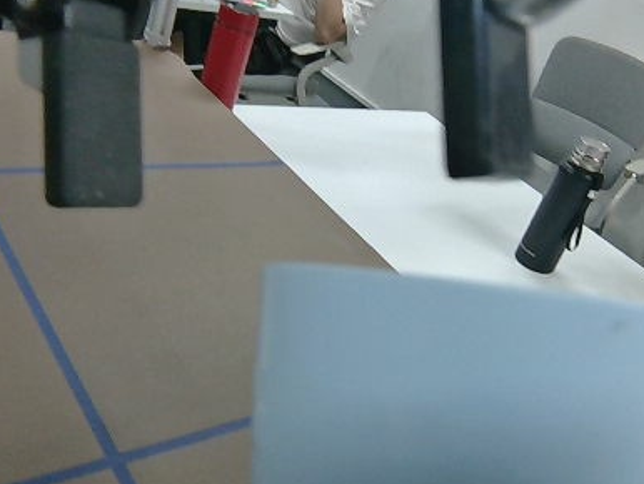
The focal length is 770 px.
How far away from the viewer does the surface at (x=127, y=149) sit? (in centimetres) Approximately 26.2 centimetres
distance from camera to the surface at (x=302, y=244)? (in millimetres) Approximately 887 millimetres
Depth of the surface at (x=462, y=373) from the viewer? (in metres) Approximately 0.113 metres
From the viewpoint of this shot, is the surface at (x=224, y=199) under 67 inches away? Yes
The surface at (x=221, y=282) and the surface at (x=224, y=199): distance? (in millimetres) Approximately 169 millimetres
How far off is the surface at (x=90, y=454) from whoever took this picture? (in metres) Approximately 0.557 metres
